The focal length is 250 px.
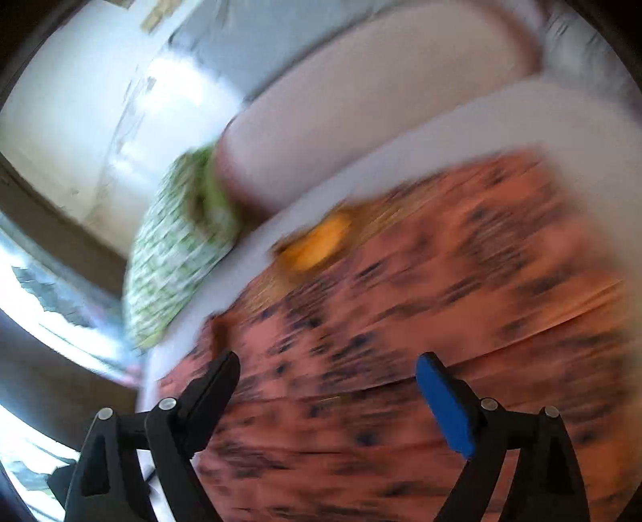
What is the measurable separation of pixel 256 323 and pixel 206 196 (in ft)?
1.258

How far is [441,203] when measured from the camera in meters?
0.218

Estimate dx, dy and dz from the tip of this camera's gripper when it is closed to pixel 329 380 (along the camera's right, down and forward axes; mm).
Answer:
(2, 48, 70)

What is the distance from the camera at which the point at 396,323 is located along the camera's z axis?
189 millimetres

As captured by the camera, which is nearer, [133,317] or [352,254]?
[352,254]

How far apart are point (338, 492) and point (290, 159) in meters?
0.481

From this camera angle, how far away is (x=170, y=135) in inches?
23.35

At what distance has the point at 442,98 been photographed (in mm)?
289

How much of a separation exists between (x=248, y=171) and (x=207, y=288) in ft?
0.940

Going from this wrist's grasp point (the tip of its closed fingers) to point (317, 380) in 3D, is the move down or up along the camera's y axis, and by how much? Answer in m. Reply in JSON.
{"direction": "down", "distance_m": 0.051}

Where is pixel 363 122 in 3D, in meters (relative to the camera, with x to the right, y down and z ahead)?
(0.064, -0.267, 0.349)

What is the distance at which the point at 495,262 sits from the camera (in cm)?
15.4

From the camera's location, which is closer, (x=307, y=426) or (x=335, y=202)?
(x=307, y=426)

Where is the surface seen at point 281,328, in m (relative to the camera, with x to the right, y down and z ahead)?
(-0.051, 0.055, 0.284)

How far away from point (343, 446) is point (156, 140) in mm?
955

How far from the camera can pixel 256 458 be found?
19.1cm

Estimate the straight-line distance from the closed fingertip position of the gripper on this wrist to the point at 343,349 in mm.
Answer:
85

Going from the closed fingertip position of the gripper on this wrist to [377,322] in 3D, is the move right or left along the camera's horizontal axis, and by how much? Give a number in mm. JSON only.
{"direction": "right", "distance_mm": 43}

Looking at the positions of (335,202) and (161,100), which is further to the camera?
(161,100)

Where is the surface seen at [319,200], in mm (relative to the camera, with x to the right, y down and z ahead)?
(-10, -137, 401)

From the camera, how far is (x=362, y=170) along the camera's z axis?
0.361 m

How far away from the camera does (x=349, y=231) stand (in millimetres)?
293

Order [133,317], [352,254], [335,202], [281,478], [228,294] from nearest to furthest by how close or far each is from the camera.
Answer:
[281,478] < [352,254] < [335,202] < [228,294] < [133,317]

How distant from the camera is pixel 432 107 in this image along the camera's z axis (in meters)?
0.303

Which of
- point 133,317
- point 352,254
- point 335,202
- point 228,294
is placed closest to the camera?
point 352,254

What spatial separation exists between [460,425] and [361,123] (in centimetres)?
42.6

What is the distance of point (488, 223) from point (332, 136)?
1.028 feet
